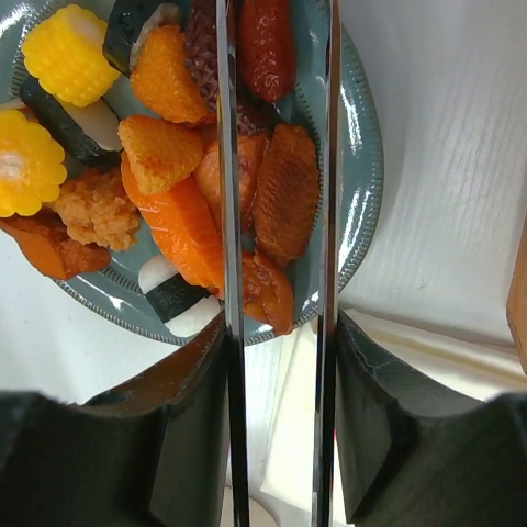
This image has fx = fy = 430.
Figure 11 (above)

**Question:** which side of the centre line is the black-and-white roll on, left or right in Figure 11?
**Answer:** left

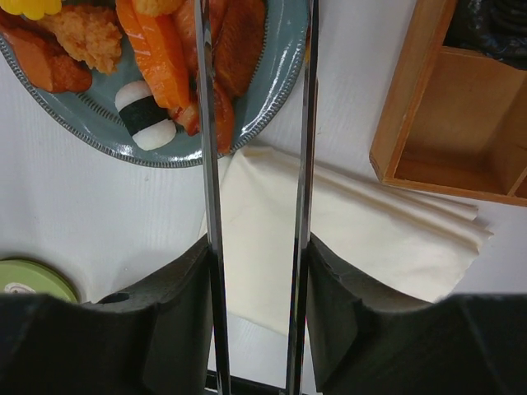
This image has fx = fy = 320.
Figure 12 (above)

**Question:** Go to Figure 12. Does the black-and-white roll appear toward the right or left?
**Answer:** left

